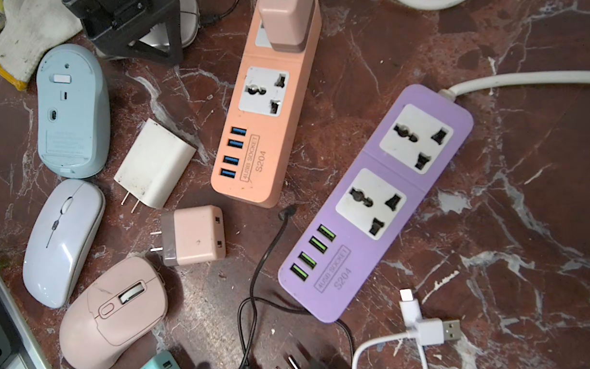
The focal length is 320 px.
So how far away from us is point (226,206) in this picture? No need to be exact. ~27 cm
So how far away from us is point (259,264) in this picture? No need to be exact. ~26 cm
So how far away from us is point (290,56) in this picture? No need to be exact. ~25 cm
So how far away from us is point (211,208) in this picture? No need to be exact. ~25 cm
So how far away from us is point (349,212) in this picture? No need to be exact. ~23 cm
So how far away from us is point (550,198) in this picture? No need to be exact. ~24 cm
